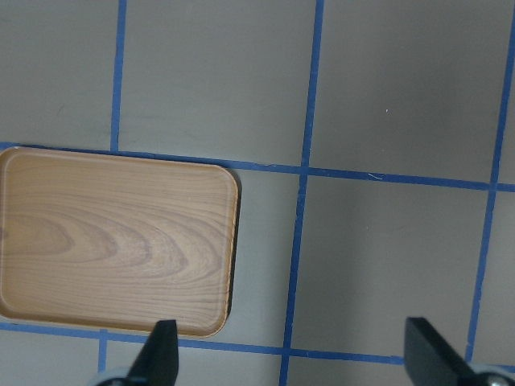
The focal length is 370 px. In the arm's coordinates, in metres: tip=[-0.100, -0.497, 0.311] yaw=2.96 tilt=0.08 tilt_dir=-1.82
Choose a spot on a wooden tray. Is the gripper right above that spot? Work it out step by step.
Wooden tray: at (115, 241)
Going straight down, the gripper lands at: (270, 230)
Error right in the picture ≈ -0.202 m
Error up in the picture ≈ -0.010 m
Picture right, in the arm's axes = (cos(yaw), sin(yaw)) = (cos(2.96), sin(2.96)) = (-0.984, 0.181)
Picture up, in the arm's axes = (-sin(yaw), cos(yaw)) = (-0.181, -0.984)
Move = error right * picture right + error up * picture up = -0.202 * (-0.984, 0.181) + (-0.010) * (-0.181, -0.984) = (0.201, -0.027) m
New position = tip + move = (-0.100, -0.497) + (0.201, -0.027) = (0.101, -0.524) m
Distance to move = sqrt(0.201^2 + (-0.027)^2) = 0.203 m
Lined up (within 0.02 m)? 0.203 >= 0.02, so no
